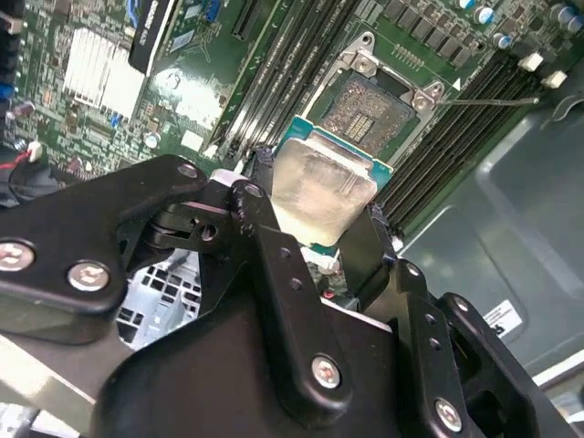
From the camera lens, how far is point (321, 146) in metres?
0.136

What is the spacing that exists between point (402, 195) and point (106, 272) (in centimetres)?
24.2

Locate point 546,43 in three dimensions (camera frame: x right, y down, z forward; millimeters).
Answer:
(153, -104, 214)

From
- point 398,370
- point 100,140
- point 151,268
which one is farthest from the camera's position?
point 151,268

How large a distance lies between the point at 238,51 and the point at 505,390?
214 millimetres

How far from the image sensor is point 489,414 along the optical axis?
89 mm

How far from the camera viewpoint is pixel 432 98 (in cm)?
23.2

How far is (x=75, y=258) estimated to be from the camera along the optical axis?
6.2cm

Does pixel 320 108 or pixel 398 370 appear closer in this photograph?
pixel 398 370

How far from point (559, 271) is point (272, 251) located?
166 millimetres

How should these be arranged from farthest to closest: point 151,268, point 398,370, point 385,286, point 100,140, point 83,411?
point 151,268 > point 100,140 > point 385,286 > point 398,370 > point 83,411

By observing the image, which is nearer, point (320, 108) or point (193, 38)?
point (193, 38)

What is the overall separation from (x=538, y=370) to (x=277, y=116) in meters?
0.198

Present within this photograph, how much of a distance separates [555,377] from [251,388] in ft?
0.522

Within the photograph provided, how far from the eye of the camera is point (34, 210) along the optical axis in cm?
6.6

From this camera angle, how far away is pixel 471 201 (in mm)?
254

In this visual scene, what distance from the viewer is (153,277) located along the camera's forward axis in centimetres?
32.3

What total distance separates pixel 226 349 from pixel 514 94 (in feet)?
0.812

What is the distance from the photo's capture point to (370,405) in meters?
0.068

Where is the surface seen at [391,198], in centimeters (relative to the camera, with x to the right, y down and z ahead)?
(7.7, -1.4, 27.6)

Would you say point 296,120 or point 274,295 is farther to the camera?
point 296,120

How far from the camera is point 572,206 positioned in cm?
18.7

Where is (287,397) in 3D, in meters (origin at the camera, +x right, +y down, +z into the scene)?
(0.000, 0.029, 0.059)
